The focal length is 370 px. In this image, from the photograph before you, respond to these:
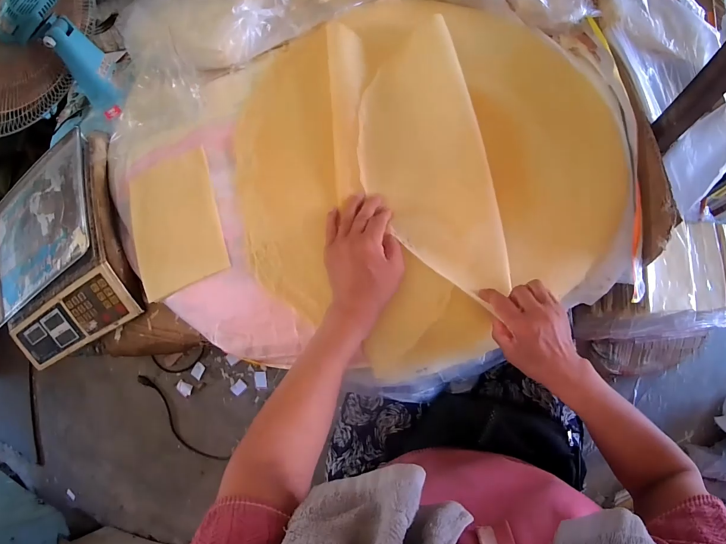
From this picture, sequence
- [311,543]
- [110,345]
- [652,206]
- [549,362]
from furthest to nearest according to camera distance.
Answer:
[110,345] > [652,206] > [549,362] > [311,543]

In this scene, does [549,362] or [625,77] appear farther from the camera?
[625,77]

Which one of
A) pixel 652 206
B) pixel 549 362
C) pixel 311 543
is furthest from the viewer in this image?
pixel 652 206

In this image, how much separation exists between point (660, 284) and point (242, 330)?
0.697 meters

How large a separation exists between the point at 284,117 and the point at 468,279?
0.333m

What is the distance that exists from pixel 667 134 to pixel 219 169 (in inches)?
27.39

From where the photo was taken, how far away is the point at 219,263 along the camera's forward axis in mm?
442

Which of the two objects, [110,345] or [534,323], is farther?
[110,345]

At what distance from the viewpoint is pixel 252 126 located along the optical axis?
0.481m

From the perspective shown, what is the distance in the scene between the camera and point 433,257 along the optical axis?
41.5 cm

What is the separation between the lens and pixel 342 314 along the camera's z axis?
0.373m

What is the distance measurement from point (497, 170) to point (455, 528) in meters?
0.406

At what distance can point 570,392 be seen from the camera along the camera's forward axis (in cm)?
32.5

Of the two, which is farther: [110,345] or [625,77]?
[110,345]

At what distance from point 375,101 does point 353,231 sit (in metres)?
0.195

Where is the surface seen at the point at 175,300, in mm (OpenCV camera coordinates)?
(-255, 42, 450)

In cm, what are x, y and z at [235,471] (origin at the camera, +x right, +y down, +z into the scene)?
(-11.4, 17.4, 27.2)

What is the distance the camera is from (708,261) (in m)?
0.550

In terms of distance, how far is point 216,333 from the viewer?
437 mm

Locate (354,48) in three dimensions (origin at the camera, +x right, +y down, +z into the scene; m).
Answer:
(-0.020, -0.336, 0.482)

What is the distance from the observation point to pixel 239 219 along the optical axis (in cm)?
45.8

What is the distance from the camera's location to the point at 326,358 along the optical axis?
36.0 centimetres

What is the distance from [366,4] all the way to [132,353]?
707 millimetres
